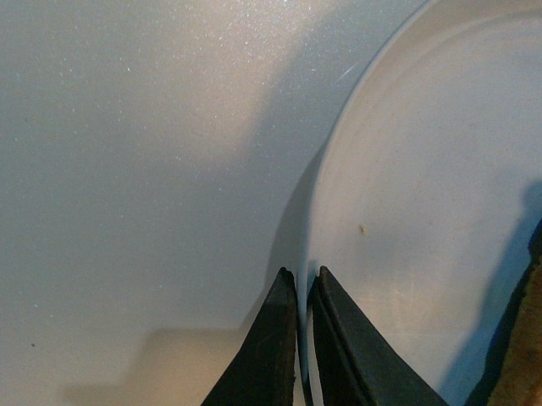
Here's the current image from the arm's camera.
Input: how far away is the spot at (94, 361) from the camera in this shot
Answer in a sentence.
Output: The camera sees the spot at (94, 361) at a depth of 10.7 cm.
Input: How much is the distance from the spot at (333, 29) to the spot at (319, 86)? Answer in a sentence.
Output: The real-world distance between the spot at (333, 29) and the spot at (319, 86) is approximately 1.9 cm.
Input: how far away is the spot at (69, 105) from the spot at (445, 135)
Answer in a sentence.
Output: The spot at (69, 105) lies at a distance from the spot at (445, 135) of about 11.8 cm.
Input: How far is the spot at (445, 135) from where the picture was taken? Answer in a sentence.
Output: The distance from the camera to the spot at (445, 135) is 11.1 cm.
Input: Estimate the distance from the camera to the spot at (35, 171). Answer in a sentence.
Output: The distance from the camera to the spot at (35, 171) comes out to 10.0 cm.
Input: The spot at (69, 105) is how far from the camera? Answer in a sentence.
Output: From where the picture was taken, the spot at (69, 105) is about 10.0 cm away.
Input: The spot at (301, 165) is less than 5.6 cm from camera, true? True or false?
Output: False
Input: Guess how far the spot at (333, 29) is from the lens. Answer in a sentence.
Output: From the viewpoint of this photo, the spot at (333, 29) is 10.5 cm away.
